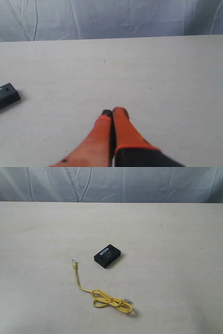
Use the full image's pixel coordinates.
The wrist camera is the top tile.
<question>Left/right offset of the box seen at x=8, y=95 with respect to the end effector? In cm, please. No need to be exact. Answer in JSON. Count right as positive.</question>
<answer>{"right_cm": -23}</answer>
<question>From the fingertips, how far forward (along the gripper axis) is the box seen at x=8, y=95? In cm, please. No need to be exact. Answer in JSON.</question>
<answer>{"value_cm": 26}</answer>
